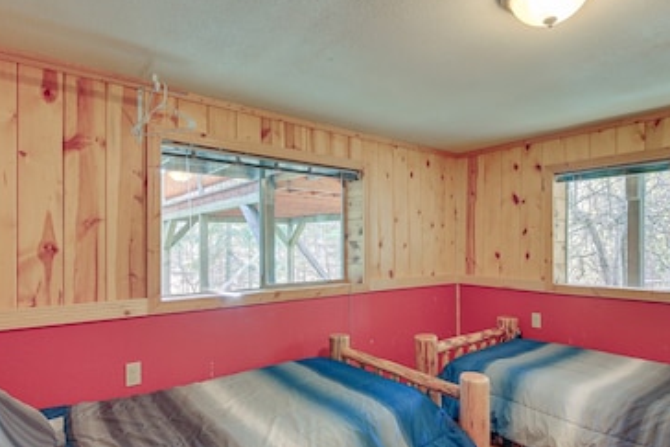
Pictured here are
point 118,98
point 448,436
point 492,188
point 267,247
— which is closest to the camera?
point 448,436

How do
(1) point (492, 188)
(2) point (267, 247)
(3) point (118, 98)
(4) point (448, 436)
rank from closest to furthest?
(4) point (448, 436) < (3) point (118, 98) < (2) point (267, 247) < (1) point (492, 188)

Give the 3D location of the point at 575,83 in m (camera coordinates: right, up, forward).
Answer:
(1.27, 0.72, 2.26)

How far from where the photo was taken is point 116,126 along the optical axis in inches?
88.4

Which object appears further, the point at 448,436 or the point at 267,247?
the point at 267,247

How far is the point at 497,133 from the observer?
126 inches

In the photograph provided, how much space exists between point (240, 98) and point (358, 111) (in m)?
0.72

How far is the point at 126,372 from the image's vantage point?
2175mm

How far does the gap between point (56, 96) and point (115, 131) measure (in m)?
0.28

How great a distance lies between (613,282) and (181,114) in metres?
3.00

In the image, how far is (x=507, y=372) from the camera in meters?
2.45

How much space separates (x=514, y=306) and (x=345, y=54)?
2.44 m

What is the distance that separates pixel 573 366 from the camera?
2485 millimetres

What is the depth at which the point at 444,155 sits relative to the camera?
3757 mm

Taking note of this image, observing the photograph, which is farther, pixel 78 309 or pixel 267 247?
pixel 267 247

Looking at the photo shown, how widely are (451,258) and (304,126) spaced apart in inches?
70.2

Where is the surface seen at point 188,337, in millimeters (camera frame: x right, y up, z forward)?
(-806, -647, 2376)

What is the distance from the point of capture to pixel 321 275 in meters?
3.10

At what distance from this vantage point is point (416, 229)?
11.6ft

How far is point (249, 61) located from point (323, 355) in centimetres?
188

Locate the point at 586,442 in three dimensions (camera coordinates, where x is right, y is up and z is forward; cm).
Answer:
(123, -107, 198)

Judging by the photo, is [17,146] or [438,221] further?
[438,221]

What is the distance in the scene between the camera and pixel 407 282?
342 centimetres
